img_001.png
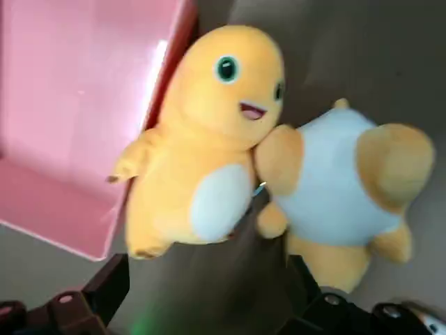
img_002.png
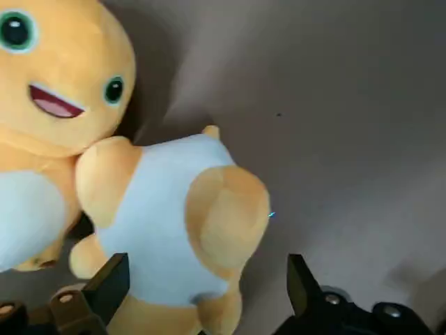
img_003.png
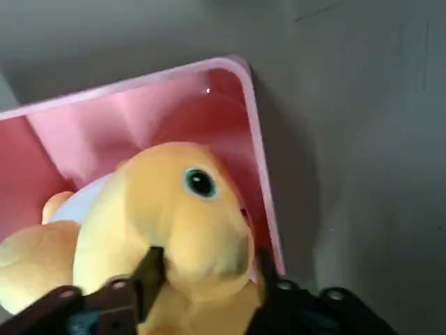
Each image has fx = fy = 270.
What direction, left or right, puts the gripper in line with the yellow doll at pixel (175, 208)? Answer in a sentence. From the hand's current position, the yellow doll at pixel (175, 208) is to the left.
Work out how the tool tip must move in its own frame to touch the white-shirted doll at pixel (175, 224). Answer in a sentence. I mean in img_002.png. In gripper coordinates, the offset from the fingertips to the white-shirted doll at pixel (175, 224) is 26 mm to the left, 10 mm up and 32 mm forward.
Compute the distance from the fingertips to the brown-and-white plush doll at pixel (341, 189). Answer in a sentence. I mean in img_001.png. From the fingertips, the distance to the brown-and-white plush doll at pixel (341, 189) comes to 152 mm.
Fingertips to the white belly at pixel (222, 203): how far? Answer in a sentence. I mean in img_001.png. The white belly at pixel (222, 203) lies roughly 106 mm from the fingertips.
